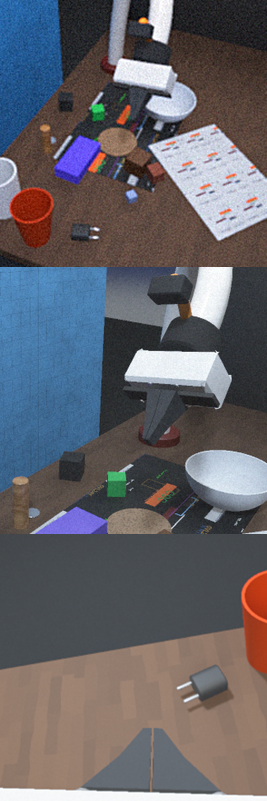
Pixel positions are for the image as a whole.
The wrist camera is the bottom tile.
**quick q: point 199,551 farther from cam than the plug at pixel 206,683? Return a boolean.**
True

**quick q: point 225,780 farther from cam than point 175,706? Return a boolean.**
False

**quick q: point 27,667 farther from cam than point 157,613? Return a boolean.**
False

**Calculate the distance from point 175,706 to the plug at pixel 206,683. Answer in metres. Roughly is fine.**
0.05

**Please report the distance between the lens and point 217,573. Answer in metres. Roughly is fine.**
1.39

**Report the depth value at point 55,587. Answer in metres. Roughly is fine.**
1.57

